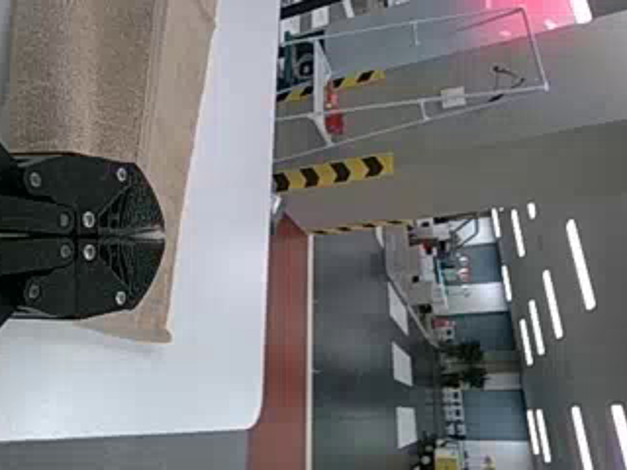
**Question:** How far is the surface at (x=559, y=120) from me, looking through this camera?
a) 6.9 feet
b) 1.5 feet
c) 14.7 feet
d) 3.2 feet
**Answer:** a)

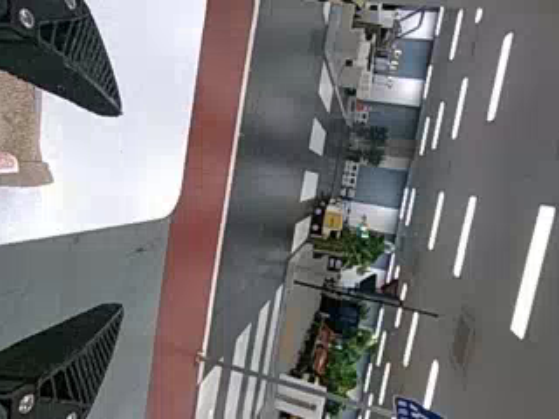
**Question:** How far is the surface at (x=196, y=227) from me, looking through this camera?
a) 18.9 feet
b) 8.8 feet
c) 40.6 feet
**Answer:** b)

